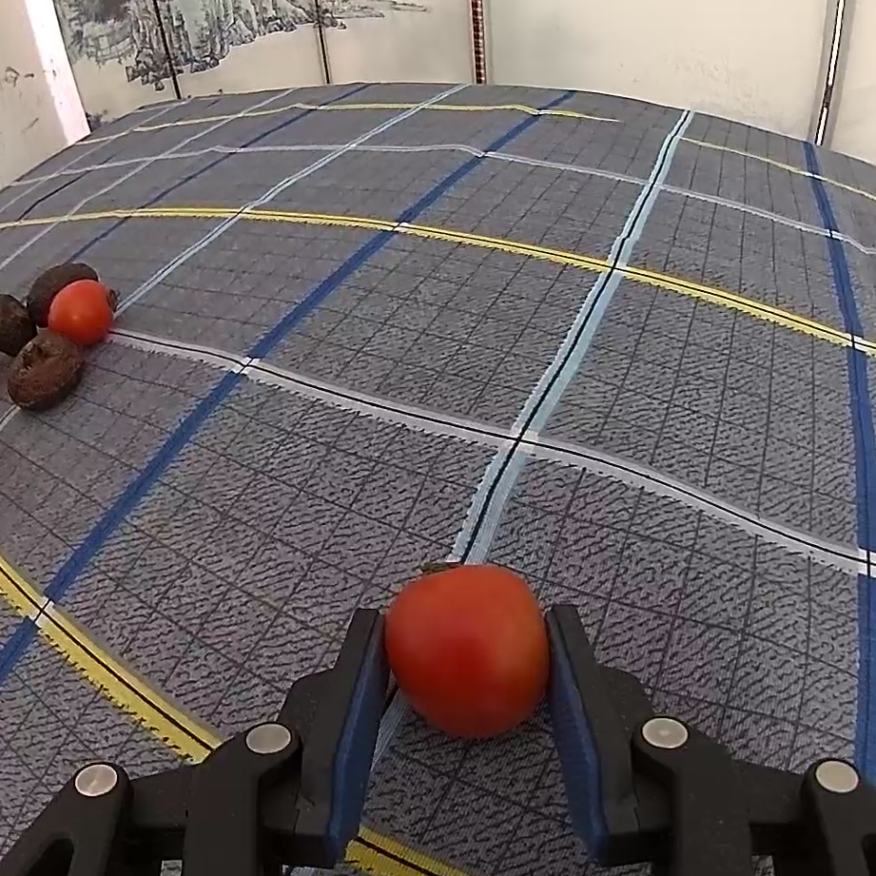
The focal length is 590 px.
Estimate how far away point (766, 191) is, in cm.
28.5
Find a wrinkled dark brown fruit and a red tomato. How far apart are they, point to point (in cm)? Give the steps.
Wrinkled dark brown fruit: at (48, 369), depth ≈ 18.4 cm
Red tomato: at (465, 635), depth ≈ 10.2 cm
Offset in the image plane ≈ 17.8 cm
Depth offset = 18.4 − 10.2 = 8.2 cm
Distance = √(offset in the image plane² + depth offset²) = √(17.8² + 8.2²) = 19.6 cm
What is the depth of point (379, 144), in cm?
34.5
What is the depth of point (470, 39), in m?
0.699
